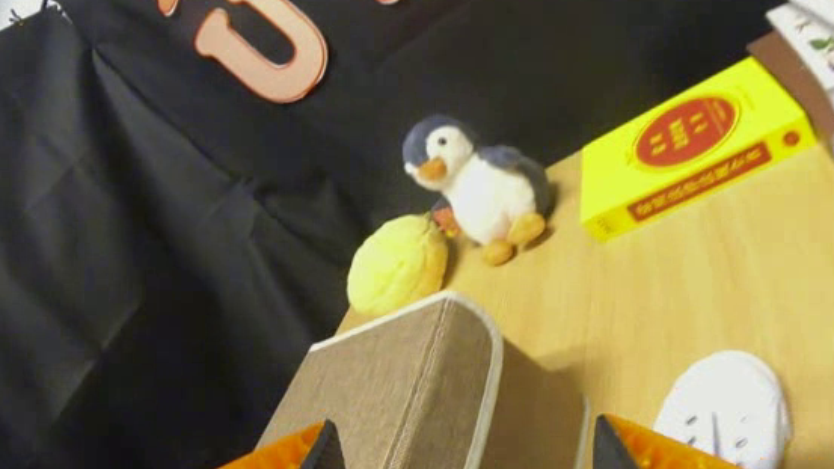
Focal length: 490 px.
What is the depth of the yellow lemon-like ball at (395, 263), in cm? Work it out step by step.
Actual size ≈ 16.0 cm
Endpoints: (347, 285), (445, 242)
Size in pixels = √((445 - 347)² + (285 - 242)²) = 107 px
Depth = focal length × actual size / size in pixels = 490 × 16.0 / 107 = 73.3 cm
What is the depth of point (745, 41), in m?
0.603
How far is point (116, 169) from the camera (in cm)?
100.8
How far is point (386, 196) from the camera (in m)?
1.063
